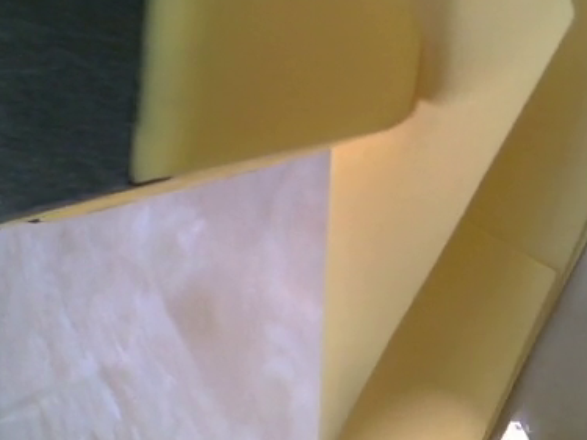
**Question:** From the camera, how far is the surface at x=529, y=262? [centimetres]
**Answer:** 9.5 centimetres

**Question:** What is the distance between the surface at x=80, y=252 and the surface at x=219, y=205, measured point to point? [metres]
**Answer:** 0.093 metres

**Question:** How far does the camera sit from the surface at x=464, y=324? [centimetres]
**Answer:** 10.4 centimetres

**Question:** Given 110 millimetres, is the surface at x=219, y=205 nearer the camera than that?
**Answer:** no

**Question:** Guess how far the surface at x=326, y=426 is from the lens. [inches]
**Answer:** 5.1 inches

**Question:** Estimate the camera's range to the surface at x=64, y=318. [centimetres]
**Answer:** 24.4 centimetres

